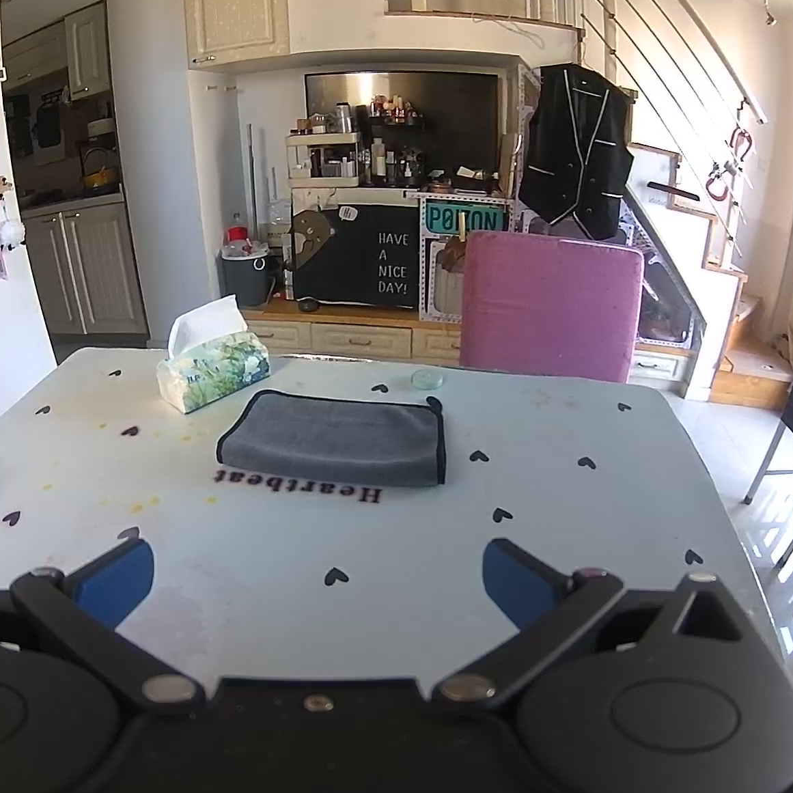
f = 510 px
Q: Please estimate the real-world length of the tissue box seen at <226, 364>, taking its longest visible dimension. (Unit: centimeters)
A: About 19 cm.
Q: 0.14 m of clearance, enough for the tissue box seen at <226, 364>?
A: yes
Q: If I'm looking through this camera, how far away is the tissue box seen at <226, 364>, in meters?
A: 0.82 m, roughly.
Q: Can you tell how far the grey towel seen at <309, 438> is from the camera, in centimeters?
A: I'd say 72 cm.
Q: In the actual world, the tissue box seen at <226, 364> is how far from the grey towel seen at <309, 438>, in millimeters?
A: Around 208 mm, point to point.
